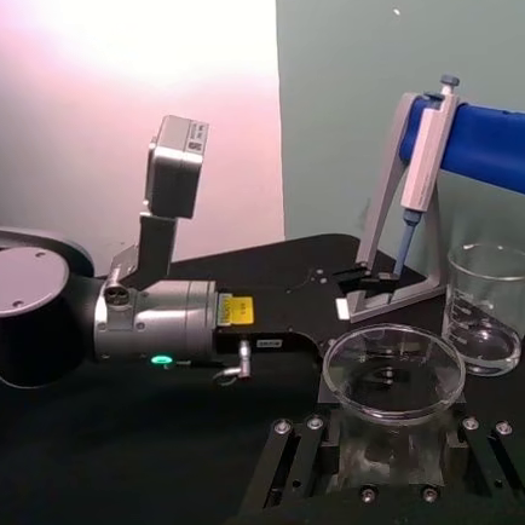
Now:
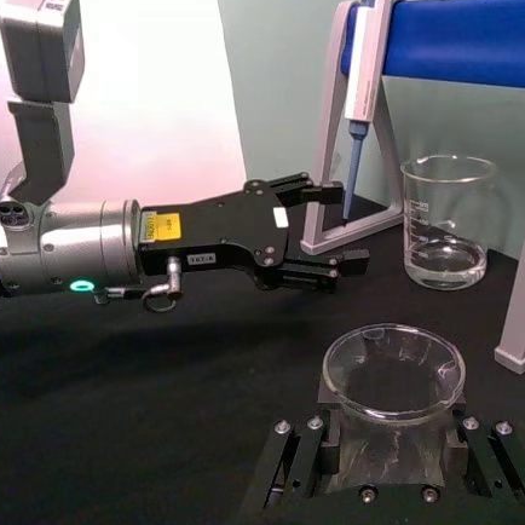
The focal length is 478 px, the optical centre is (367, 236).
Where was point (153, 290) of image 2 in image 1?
[225, 372]
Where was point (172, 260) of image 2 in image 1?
[243, 344]
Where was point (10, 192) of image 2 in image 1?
[119, 280]
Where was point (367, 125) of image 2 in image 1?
[421, 213]
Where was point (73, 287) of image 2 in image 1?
[154, 360]
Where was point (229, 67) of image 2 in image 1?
[281, 118]
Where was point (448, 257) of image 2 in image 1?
[483, 342]
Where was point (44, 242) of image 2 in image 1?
[137, 321]
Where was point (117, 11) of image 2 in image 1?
[187, 62]
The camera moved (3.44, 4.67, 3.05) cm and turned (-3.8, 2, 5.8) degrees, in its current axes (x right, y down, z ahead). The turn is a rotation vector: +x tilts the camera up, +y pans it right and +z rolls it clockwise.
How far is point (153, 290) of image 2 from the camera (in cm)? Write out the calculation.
Same point in image 1: (225, 372)
Lens distortion: small
Corrected for the turn = (225, 372) rotated by (3.8, -2, -5.8) degrees = (222, 354)
Parallax in x = 222 - 153 = 69 px
Pixels from centre = 222 - 367 = -145 px
Depth = (focal length * move right - pixels from centre * move ahead) / parallax = (478 * 3.44 - (-145) * 3.05) / 69 = (1644.32 - (-442.25)) / 69 = 2086.57 / 69 = 30.2 cm
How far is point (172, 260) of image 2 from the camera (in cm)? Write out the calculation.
Same point in image 1: (243, 344)
Lens distortion: small
Corrected for the turn = (243, 344) rotated by (3.8, -2, -5.8) degrees = (237, 325)
Parallax in x = 237 - 172 = 65 px
Pixels from centre = 237 - 367 = -130 px
Depth = (focal length * move right - pixels from centre * move ahead) / parallax = (478 * 3.44 - (-130) * 3.05) / 65 = (1644.32 - (-396.5)) / 65 = 2040.82 / 65 = 31.4 cm
